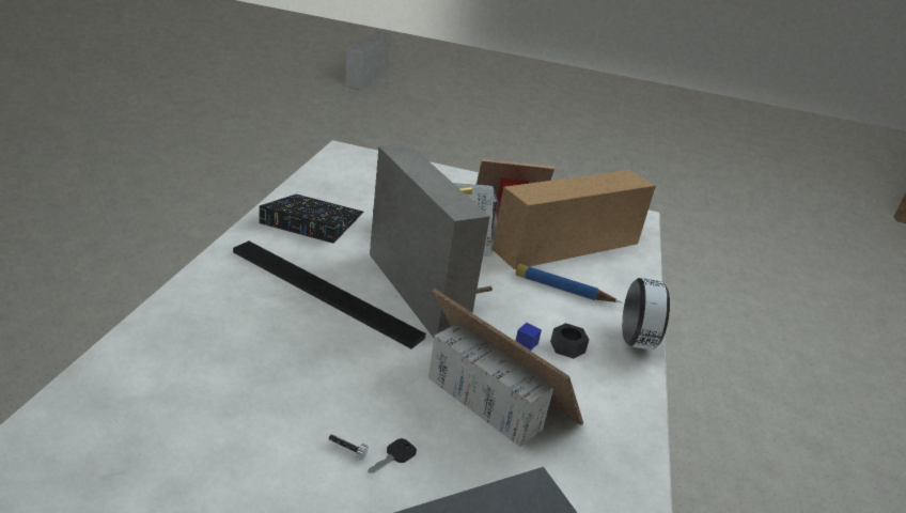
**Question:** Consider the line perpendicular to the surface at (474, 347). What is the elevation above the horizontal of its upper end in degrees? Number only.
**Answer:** 90

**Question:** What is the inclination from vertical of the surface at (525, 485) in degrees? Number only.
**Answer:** 90

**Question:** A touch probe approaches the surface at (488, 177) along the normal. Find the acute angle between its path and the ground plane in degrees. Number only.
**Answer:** 18

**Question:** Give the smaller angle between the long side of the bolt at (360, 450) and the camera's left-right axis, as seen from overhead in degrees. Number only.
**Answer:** 25

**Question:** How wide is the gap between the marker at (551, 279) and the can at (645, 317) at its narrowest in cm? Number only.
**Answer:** 4

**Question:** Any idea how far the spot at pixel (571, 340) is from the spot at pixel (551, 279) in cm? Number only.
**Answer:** 14

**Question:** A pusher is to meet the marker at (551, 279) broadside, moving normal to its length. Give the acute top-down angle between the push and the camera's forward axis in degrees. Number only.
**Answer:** 22

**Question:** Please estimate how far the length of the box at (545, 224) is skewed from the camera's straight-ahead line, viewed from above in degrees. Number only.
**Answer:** 55

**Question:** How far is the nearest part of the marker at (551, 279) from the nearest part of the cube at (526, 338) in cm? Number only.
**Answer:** 13

